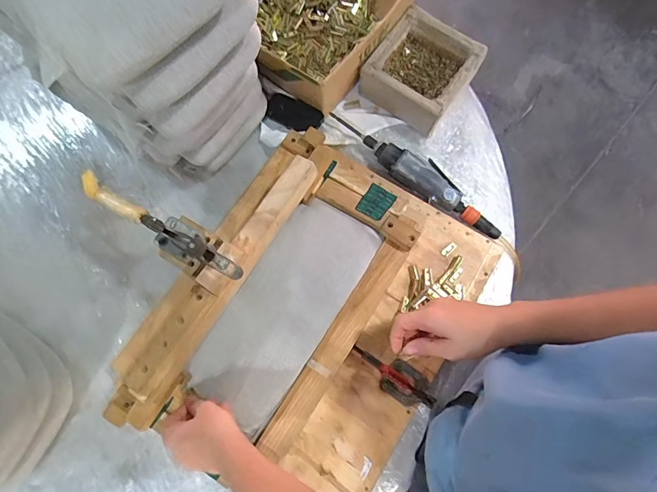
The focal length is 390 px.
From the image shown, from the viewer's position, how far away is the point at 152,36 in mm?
374

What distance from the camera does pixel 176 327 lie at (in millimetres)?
524

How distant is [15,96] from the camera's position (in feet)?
2.559

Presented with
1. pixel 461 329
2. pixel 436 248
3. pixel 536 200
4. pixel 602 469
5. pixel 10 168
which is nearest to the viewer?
pixel 602 469

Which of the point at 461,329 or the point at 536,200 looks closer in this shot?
the point at 461,329

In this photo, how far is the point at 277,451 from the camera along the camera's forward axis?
56.3 cm

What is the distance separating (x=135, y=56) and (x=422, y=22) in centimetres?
55.6

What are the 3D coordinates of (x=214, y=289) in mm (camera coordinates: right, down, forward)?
(-157, 60, 538)

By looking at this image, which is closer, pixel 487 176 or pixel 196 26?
pixel 196 26

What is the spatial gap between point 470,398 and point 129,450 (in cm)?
53.0

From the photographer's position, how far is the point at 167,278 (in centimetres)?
68.5

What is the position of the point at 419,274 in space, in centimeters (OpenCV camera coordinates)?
(15.4, 4.8, 66.3)

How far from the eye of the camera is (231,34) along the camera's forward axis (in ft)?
1.470

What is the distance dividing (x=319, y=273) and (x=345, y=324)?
0.091 m

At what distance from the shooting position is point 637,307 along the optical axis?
1.349 ft

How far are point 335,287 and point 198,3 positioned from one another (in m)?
0.407

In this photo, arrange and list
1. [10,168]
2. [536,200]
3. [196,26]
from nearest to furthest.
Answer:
[196,26] → [10,168] → [536,200]

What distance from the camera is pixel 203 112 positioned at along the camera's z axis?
1.623 feet

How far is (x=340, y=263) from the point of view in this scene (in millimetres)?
628

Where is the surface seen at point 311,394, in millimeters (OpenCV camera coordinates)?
(-25, 221, 583)

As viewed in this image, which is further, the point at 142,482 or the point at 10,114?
the point at 10,114

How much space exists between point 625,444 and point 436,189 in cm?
50.4

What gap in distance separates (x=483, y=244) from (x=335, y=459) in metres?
0.425
